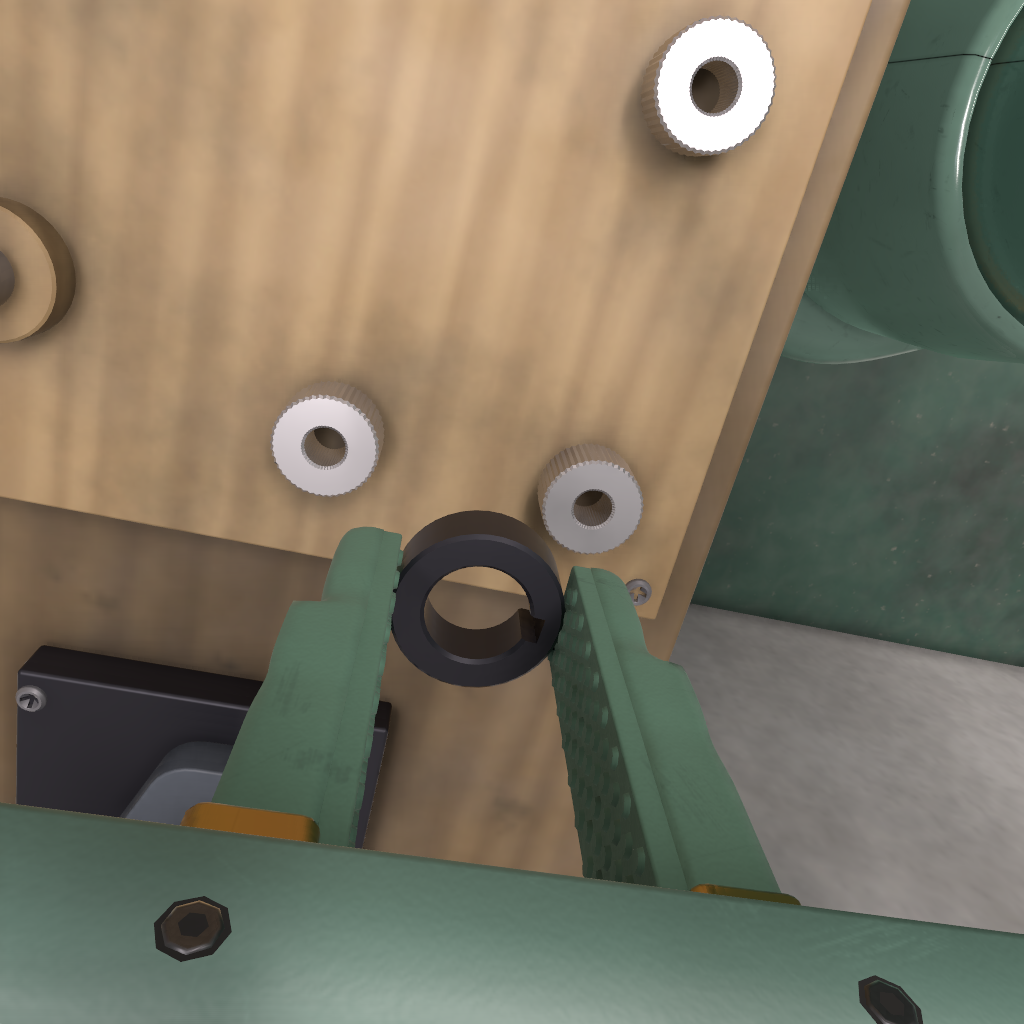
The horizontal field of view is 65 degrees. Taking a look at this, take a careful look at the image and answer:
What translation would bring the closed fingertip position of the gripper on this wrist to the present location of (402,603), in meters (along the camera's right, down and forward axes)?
(-0.013, 0.001, -0.008)

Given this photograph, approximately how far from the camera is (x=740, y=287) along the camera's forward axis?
8.53 inches

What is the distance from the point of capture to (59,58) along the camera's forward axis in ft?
0.62

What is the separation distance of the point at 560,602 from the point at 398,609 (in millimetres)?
29

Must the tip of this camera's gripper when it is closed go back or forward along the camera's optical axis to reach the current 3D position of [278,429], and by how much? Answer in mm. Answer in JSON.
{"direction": "forward", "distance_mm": 57}

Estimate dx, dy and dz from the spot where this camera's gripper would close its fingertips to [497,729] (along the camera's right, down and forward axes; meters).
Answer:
(0.001, 0.061, 0.132)

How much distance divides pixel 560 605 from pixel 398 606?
2.9 centimetres

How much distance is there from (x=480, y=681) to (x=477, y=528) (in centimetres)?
3.0

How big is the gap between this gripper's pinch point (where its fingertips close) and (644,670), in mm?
43

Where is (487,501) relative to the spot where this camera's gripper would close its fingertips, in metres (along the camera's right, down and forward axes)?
(-0.001, -0.019, 0.085)

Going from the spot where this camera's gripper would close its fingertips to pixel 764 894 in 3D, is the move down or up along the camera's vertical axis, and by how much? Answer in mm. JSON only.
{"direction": "down", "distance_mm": 24}

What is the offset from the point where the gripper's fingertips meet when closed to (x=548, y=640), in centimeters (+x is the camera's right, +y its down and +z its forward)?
(1.3, 0.8, -0.3)

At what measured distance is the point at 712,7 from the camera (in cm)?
19.1

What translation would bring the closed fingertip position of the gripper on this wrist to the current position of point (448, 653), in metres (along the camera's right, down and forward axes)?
(-0.005, 0.011, -0.003)

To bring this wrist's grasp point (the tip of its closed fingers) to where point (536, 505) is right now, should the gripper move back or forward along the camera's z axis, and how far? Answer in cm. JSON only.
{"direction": "forward", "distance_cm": 8.6}

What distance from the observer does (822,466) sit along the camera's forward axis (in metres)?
1.18

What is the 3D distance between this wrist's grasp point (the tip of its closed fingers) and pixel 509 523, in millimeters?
15

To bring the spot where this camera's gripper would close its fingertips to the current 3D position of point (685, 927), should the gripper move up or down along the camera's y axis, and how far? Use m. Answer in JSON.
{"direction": "down", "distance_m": 0.017}

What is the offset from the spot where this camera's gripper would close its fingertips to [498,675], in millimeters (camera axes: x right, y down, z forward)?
(4, 15, -1)

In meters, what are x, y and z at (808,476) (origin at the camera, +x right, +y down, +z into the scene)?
(0.437, -0.052, 1.188)
